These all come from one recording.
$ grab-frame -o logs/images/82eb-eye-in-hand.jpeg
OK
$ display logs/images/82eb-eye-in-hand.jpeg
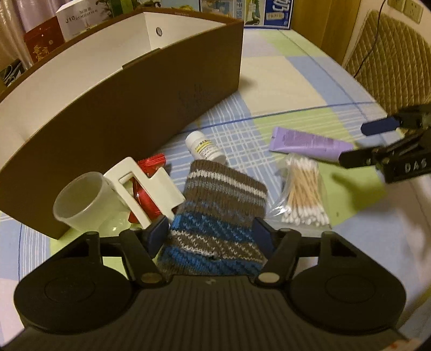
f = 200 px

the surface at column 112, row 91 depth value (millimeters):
144
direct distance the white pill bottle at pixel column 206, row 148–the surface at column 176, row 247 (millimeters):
112
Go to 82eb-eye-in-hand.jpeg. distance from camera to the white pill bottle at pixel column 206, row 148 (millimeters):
213
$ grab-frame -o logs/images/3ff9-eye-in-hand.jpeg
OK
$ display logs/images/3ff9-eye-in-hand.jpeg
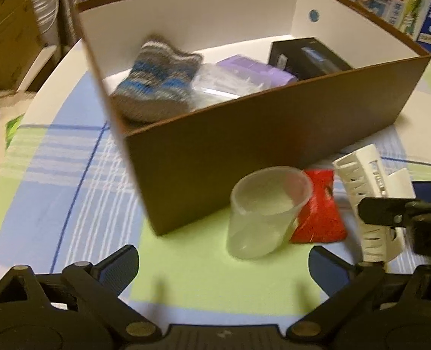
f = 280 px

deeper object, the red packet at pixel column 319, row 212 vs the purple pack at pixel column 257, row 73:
purple pack
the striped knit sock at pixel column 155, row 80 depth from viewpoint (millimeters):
307
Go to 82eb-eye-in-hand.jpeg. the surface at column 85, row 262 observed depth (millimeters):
61
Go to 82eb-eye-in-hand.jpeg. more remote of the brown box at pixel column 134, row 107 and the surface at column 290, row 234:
brown box at pixel column 134, row 107
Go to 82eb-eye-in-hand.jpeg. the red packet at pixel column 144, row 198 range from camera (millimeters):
183
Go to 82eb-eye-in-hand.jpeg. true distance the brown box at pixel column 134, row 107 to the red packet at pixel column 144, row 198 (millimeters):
87
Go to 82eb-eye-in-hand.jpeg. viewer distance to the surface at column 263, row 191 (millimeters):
193
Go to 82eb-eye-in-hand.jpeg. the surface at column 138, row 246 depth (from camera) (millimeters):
82
